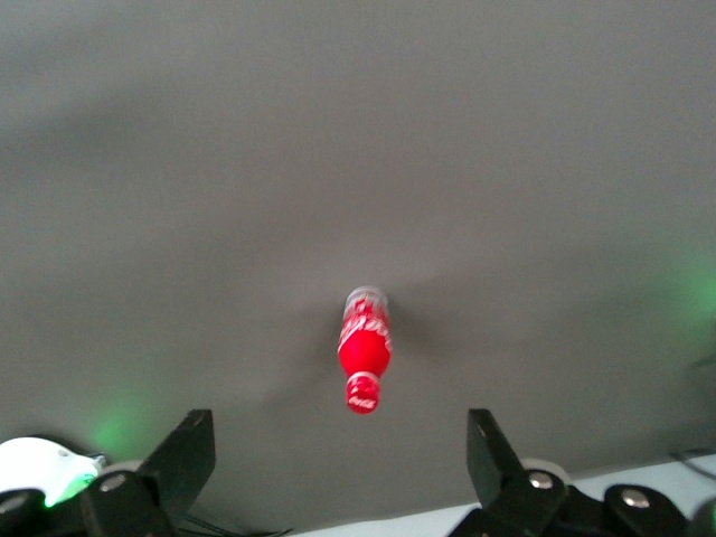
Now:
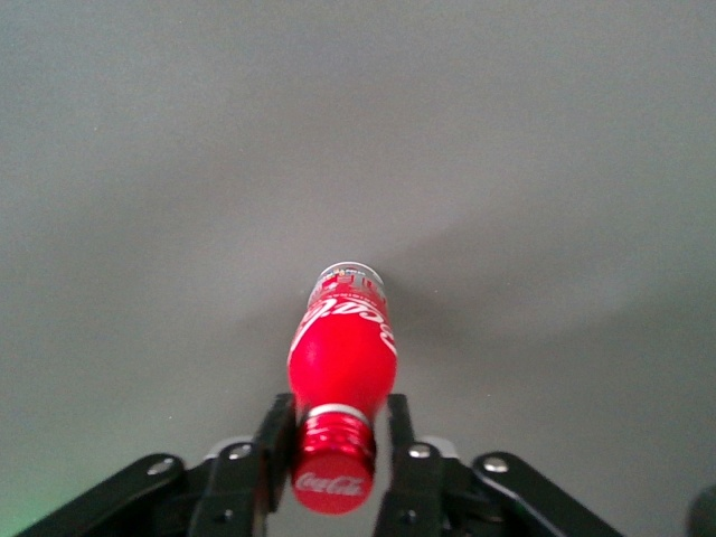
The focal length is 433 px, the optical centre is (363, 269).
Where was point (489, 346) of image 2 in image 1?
[444, 346]
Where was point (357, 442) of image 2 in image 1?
[375, 388]
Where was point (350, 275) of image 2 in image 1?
[371, 301]
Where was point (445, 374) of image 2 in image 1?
[416, 359]
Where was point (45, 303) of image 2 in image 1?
[182, 283]
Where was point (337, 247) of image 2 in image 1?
[364, 277]
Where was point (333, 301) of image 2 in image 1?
[363, 320]
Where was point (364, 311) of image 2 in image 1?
[378, 329]
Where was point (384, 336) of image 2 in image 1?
[386, 343]
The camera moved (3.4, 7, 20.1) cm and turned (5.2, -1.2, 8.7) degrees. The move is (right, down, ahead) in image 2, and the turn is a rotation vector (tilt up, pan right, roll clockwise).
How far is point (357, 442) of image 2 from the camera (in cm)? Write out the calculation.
In image 1: (375, 388)
Lens distortion: small
Without the rotation = (375, 388) rotated by (-5.2, 1.2, -8.7) degrees = (406, 427)
Parallax in x = 406 - 357 = 49 px
Pixels from centre = 406 - 363 = 43 px
Depth = (focal length · move right - pixels from centre · move ahead) / parallax = (433 · 3.4 - 43 · 20.1) / 49 = (1472.2 - 864.3) / 49 = 607.9 / 49 = 12.4 cm
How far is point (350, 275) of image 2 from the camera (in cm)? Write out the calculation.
In image 1: (371, 301)
Lens distortion: small
Without the rotation = (371, 301) rotated by (-5.2, 1.2, -8.7) degrees = (388, 338)
Parallax in y = 338 - 275 = 63 px
Pixels from centre = 338 - 269 = 69 px
Depth = (focal length · move down - pixels from centre · move ahead) / parallax = (433 · 7 - 69 · 20.1) / 63 = (3031 - 1386.9) / 63 = 1644.1 / 63 = 26.1 cm
